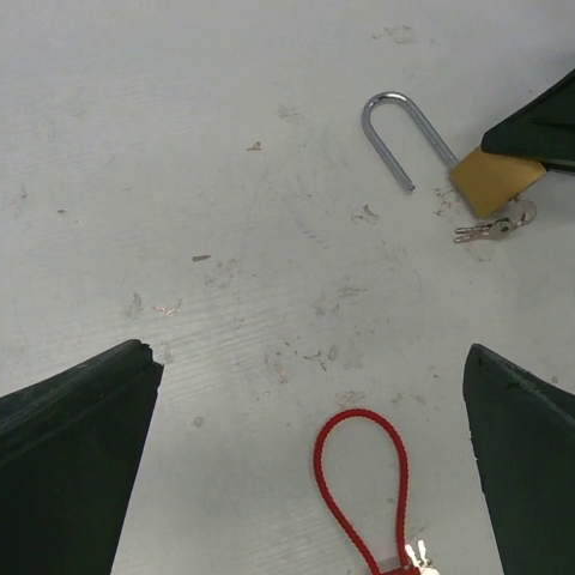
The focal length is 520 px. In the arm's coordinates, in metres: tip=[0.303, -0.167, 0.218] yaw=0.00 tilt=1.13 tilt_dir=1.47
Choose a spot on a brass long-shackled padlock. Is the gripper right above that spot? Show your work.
Brass long-shackled padlock: pixel (489, 176)
Spot straight below the gripper: (258, 388)
Offset right in the image ≈ 0.160 m
Offset up in the image ≈ 0.152 m
Image right, in the arm's axes = (cos(yaw), sin(yaw)) = (cos(0.00), sin(0.00)) = (1.000, 0.000)
Image up, in the arm's axes = (-sin(yaw), cos(yaw)) = (0.000, 1.000)
Move = offset right · image right + offset up · image up = 0.160 · (1.000, 0.000) + 0.152 · (0.000, 1.000) = (0.160, 0.152) m
New position = tip + move = (0.303, -0.167) + (0.160, 0.152) = (0.463, -0.015) m
Length of the move = √(0.160² + 0.152²) = 0.221 m
Lined up (within 0.02 m)? 0.221 ≥ 0.02, so no
